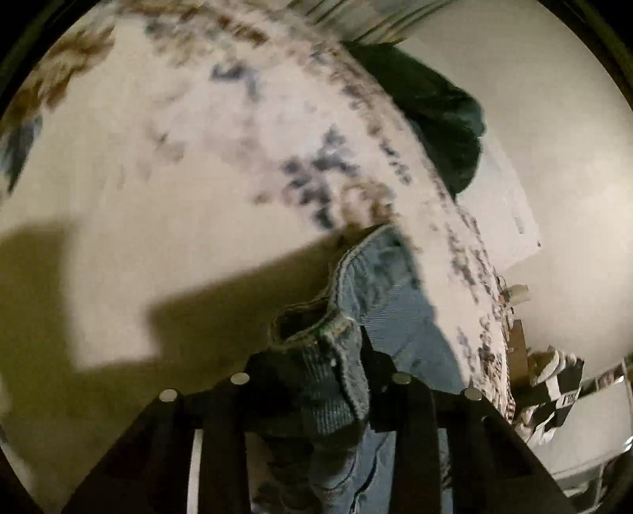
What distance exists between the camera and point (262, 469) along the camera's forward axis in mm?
89

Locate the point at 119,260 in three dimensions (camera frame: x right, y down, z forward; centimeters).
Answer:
(-8.9, -0.4, 8.2)

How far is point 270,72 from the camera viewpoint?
22.6cm

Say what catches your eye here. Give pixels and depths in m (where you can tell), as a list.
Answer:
- denim [336, 375]
- dark green garment [430, 114]: 0.741 m

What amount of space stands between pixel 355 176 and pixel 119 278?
242 mm

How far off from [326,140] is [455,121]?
848 mm

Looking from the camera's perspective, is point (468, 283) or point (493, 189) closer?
point (468, 283)

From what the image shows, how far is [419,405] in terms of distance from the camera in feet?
0.203

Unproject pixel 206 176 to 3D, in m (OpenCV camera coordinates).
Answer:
(-0.068, -0.056, 0.129)

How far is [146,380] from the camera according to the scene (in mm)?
74

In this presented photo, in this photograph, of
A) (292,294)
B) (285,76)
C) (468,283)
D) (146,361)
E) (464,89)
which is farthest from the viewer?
(464,89)

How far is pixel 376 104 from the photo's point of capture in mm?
515

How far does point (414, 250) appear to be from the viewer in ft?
0.953

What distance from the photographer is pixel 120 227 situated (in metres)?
0.085

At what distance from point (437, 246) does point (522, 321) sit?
6.819 feet

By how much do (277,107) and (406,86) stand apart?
0.883 m

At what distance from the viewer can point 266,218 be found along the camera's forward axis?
0.490 feet

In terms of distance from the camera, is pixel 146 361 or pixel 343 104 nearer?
pixel 146 361
